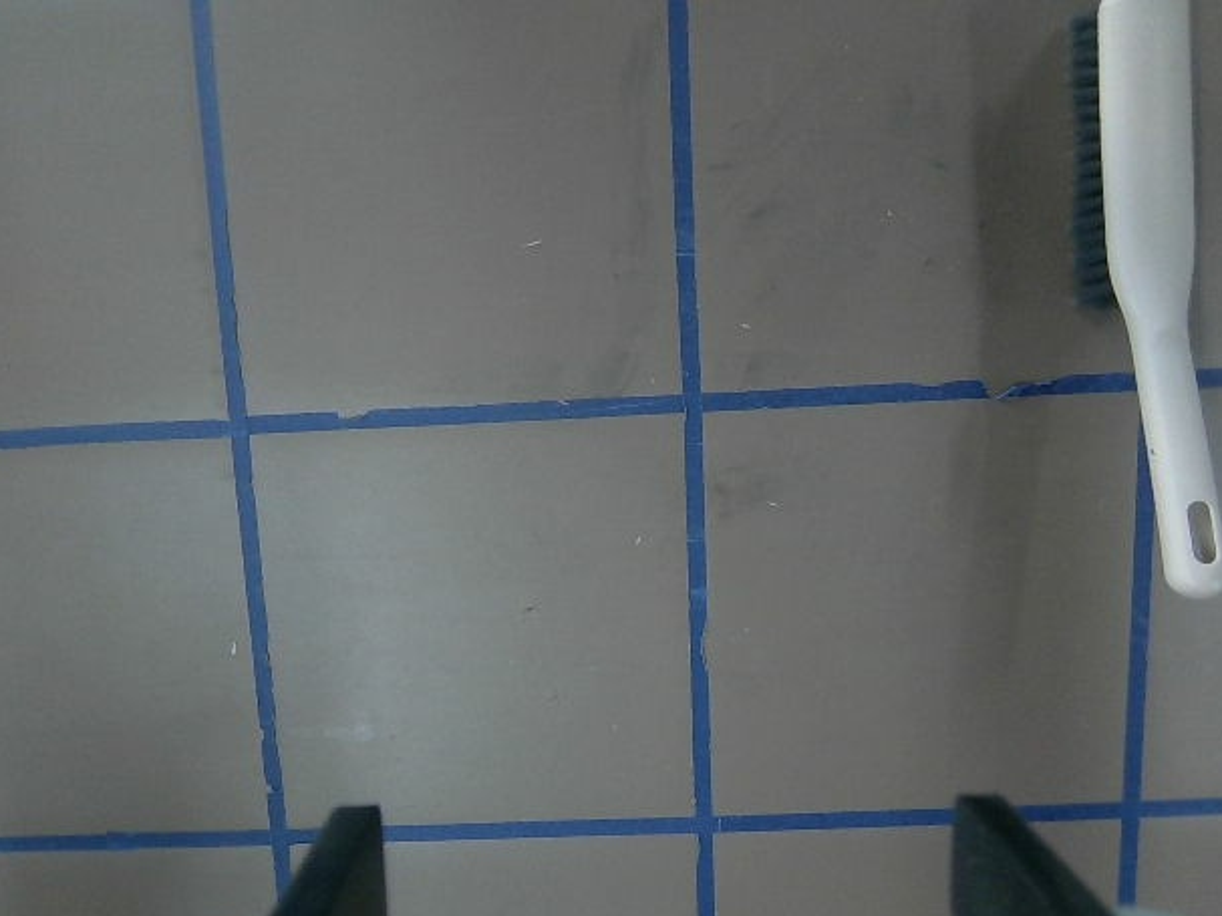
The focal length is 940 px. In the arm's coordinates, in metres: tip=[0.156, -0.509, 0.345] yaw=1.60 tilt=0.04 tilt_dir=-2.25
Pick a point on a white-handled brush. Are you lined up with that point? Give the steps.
White-handled brush: at (1134, 85)
Where the gripper would land: (639, 541)
Offset right in the picture ≈ 0.221 m
Offset up in the picture ≈ 0.209 m
Picture right, in the arm's axes = (cos(yaw), sin(yaw)) = (cos(1.60), sin(1.60)) = (-0.029, 1.000)
Picture up, in the arm's axes = (-sin(yaw), cos(yaw)) = (-1.000, -0.029)
Move = offset right × picture right + offset up × picture up = 0.221 × (-0.029, 1.000) + 0.209 × (-1.000, -0.029) = (-0.215, 0.215) m
Goal = tip + move = (0.156, -0.509) + (-0.215, 0.215) = (-0.059, -0.294) m
Distance to move = √((-0.215)² + 0.215²) = 0.304 m
Lined up (within 0.02 m)? 0.304 ≥ 0.02, so no
